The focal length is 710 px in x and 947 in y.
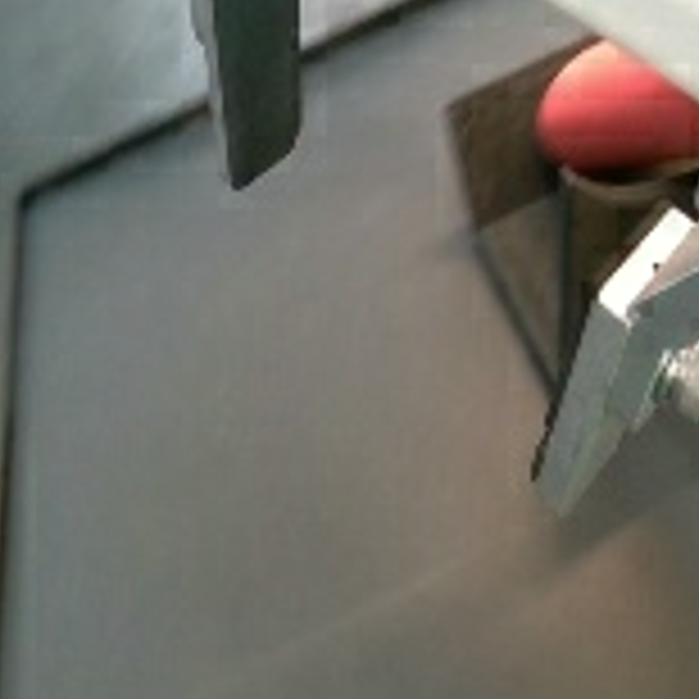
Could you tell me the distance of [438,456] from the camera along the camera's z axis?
0.247 metres

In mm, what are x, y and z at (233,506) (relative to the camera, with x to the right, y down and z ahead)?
(-42, 43, 256)

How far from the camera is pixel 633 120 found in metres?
0.218

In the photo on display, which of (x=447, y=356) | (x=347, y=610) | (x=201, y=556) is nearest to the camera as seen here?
(x=347, y=610)

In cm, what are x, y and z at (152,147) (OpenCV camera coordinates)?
(-10.8, -8.2, 39.7)

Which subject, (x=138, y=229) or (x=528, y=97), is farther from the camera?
(x=138, y=229)

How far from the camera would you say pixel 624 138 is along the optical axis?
0.744 ft

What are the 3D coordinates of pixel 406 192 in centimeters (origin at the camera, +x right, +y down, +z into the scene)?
(2.6, -5.2, 32.7)

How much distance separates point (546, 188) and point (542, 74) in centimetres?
3.3

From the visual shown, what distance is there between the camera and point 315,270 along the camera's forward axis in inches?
12.32

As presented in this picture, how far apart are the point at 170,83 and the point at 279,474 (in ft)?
0.682

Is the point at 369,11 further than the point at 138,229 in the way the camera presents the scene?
Yes

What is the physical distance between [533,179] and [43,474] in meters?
0.218

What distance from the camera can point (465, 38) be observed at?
38.1 centimetres

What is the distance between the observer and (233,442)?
0.892 feet

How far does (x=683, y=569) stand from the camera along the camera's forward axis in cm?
20.7

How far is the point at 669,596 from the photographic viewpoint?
20.3 centimetres

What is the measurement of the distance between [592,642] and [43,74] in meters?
0.348

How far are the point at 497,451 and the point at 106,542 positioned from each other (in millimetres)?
144

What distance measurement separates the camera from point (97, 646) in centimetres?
23.7

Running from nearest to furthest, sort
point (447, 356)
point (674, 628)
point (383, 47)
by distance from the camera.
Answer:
1. point (674, 628)
2. point (447, 356)
3. point (383, 47)

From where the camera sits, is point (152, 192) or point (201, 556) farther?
point (152, 192)

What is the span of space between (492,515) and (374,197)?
0.140 m
